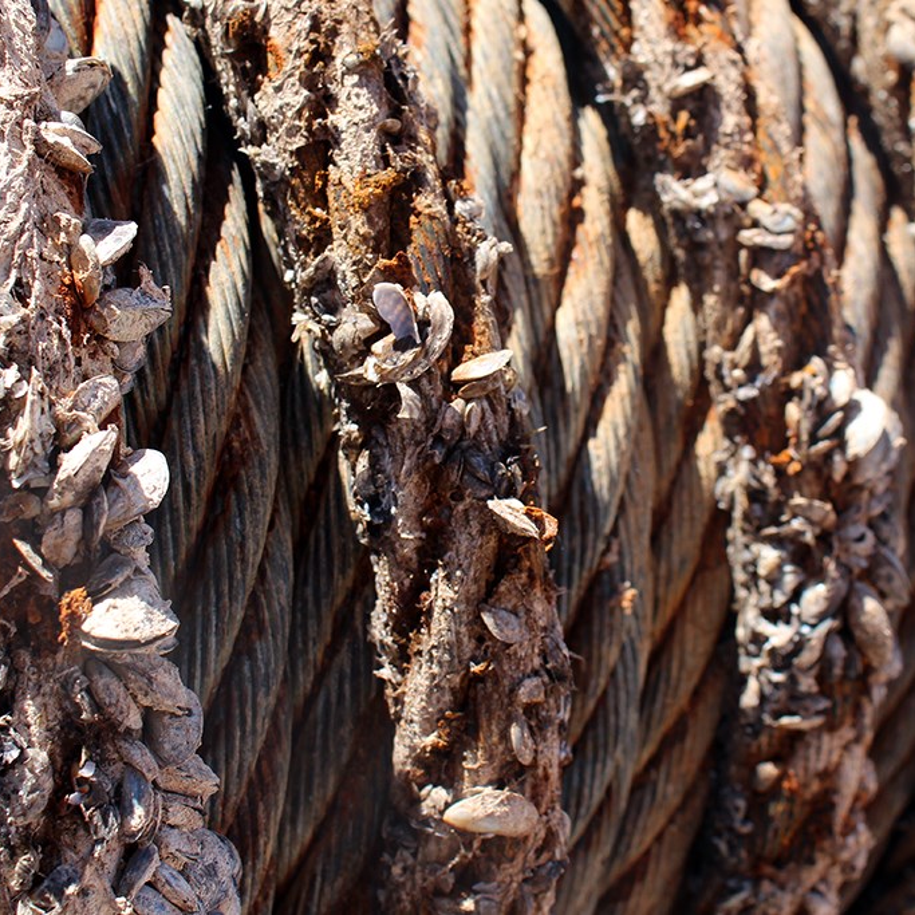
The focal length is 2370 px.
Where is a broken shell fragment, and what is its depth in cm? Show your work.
Position in the image: (130, 618)
Edges: (82, 637), (166, 602)
Size in the image = sqrt((166 - 82)^2 + (637 - 602)^2) = 91 px
Actual size: about 2.0 cm
Distance = focal length * actual size / size in the image = 2370 * 2.0 / 91 = 52.1 cm
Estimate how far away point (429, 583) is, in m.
0.573
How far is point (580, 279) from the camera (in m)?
0.638
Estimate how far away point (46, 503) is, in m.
0.509
